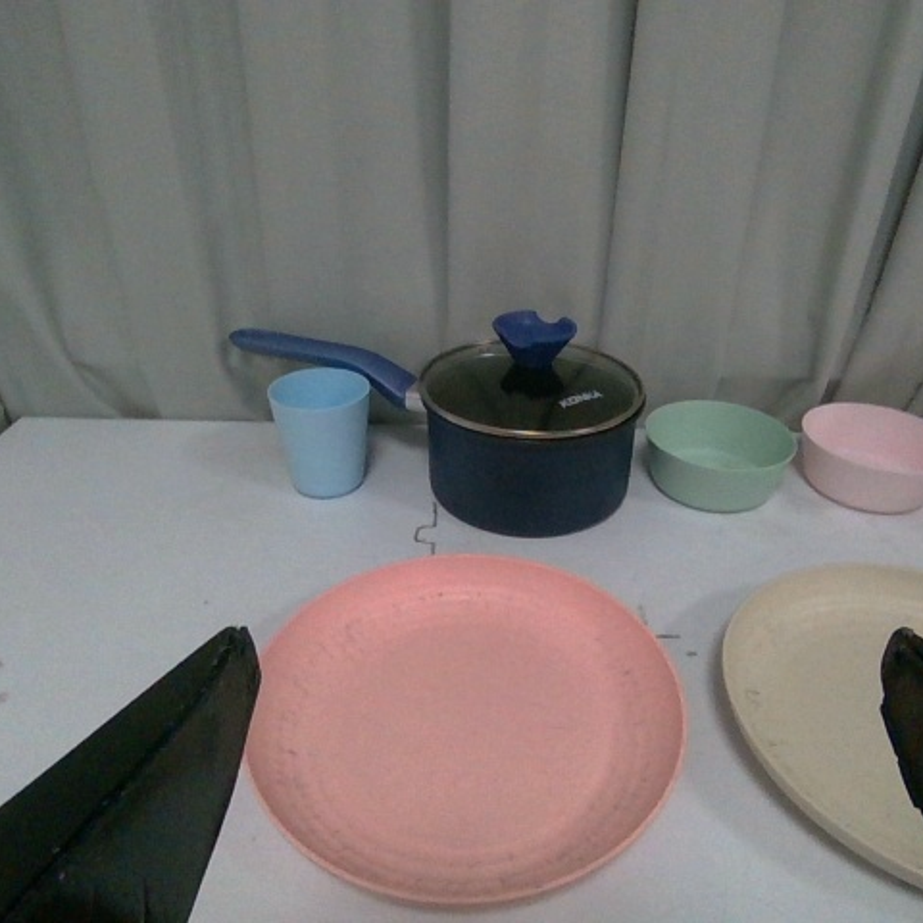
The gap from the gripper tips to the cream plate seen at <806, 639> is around 0.420 metres.
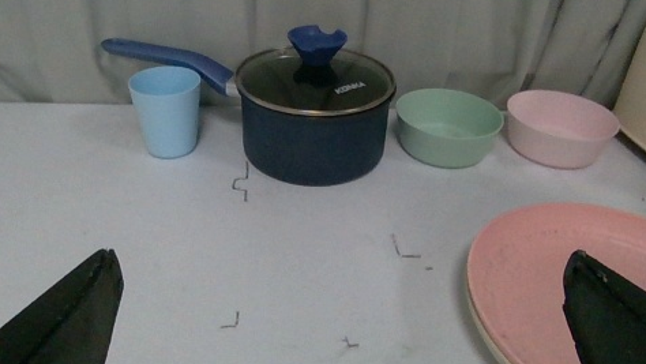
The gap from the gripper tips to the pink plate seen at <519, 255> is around 0.422 metres.
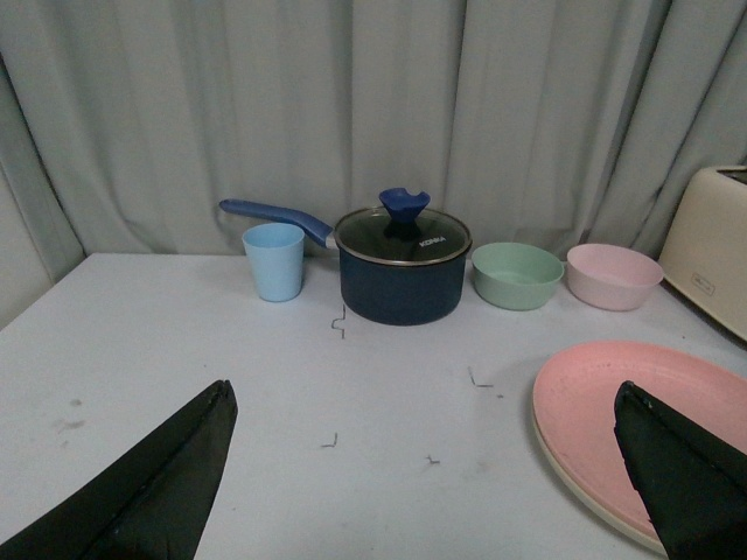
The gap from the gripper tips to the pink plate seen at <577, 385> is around 0.423 metres.
